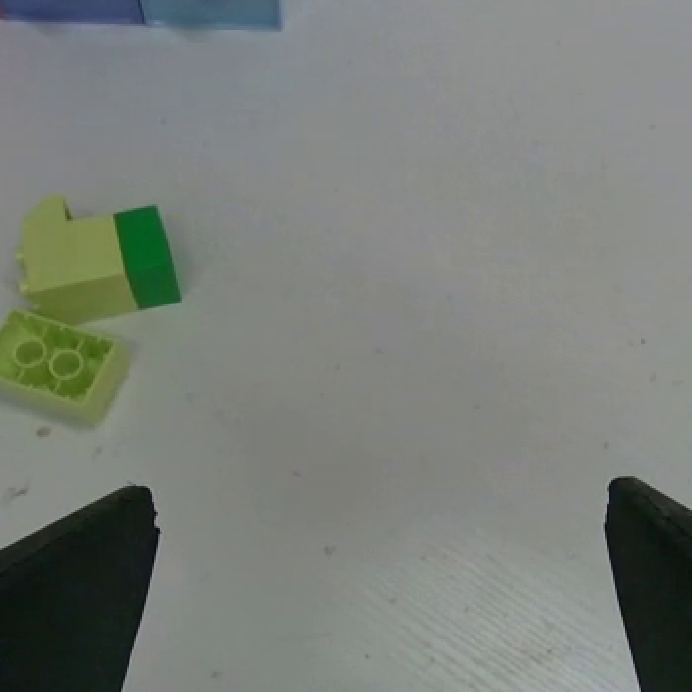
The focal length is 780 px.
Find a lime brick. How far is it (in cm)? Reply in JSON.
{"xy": [58, 368], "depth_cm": 31.7}
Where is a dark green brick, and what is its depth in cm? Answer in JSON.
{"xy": [141, 234], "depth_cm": 33.2}
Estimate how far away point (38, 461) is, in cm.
31.8
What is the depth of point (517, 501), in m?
0.333
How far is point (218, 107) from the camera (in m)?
0.404
